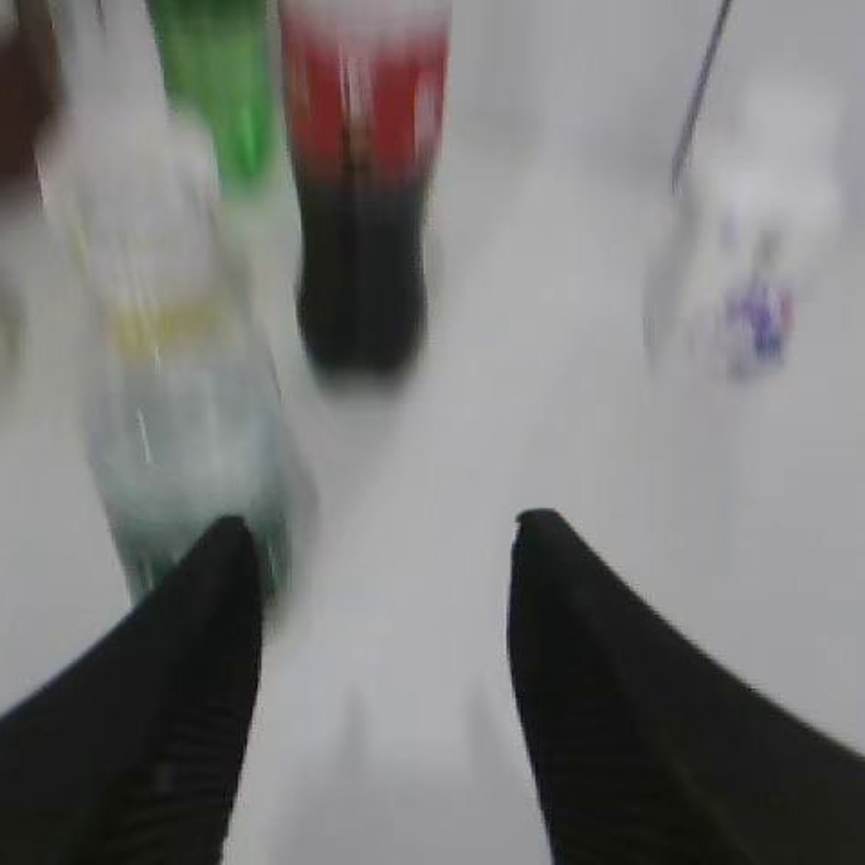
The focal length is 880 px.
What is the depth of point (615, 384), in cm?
38.3
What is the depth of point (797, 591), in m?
0.318
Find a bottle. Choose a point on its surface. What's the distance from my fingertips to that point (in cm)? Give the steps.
Where the fingertips would meet: pixel (390, 585), depth ≈ 12.1 cm
Bottle: pixel (761, 206), depth ≈ 34.9 cm
Ahead = object depth - fingertip depth = 34.9 - 12.1 = 22.8 cm
Right of the fingertips ≈ 14.3 cm
Down from the fingertips ≈ -10.1 cm
Distance = √(ahead² + right² + down²) = √(22.8² + 14.3² + (-10.1)²) = 28.7 cm
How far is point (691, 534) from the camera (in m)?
0.333
